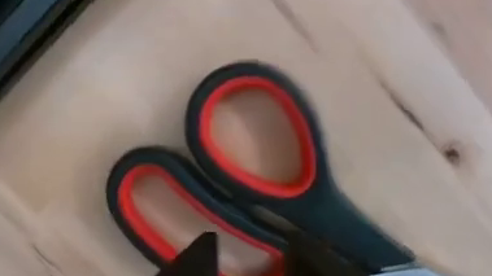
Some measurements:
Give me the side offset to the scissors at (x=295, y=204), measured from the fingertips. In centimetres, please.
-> 1.4 cm to the right
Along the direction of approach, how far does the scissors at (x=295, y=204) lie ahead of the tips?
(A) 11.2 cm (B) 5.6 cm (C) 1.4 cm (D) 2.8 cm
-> (D)
